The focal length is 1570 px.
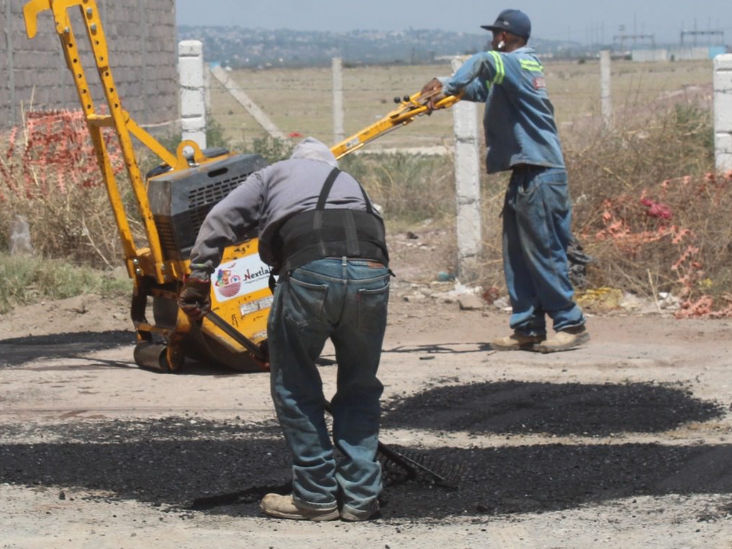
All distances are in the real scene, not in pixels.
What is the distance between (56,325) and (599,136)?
16.5ft

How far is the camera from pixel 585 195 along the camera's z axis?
1301 cm

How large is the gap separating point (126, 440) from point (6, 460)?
2.19 feet

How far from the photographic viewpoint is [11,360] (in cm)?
1008

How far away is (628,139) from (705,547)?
7.91 m

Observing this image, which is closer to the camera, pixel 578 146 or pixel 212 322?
pixel 212 322

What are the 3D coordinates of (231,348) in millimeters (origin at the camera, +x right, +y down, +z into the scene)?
(-796, 438, 9249)

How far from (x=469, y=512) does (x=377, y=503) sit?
370mm

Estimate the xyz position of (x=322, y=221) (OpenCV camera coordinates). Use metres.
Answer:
(-0.17, -0.21, 6.20)

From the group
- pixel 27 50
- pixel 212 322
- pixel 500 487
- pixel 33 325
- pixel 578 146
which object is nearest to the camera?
pixel 500 487

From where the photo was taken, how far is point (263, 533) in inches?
240

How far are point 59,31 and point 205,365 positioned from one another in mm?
2238

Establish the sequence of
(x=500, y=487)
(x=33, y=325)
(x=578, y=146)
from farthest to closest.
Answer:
(x=578, y=146) → (x=33, y=325) → (x=500, y=487)

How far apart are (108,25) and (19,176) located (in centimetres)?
1142

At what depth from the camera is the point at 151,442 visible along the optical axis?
7.57m

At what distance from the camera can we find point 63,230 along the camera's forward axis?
13.1 metres

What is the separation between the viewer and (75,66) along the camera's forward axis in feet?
31.2

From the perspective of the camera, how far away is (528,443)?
765cm

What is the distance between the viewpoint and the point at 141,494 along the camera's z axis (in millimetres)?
6604

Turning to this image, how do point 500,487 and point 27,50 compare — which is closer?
point 500,487

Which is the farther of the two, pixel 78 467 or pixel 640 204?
pixel 640 204

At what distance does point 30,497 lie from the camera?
6532 millimetres

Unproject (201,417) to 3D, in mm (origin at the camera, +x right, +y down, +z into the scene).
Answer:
(-862, 750, 8201)
